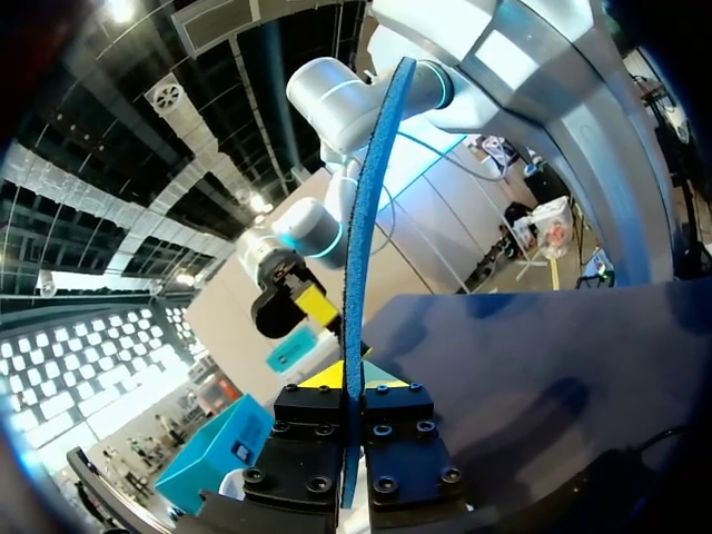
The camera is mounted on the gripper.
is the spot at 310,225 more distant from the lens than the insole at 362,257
Yes.

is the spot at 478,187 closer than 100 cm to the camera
No.

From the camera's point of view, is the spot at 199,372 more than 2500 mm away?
Yes.

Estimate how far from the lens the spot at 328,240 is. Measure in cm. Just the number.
47

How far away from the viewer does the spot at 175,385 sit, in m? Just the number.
4.63

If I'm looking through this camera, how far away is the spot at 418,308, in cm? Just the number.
68

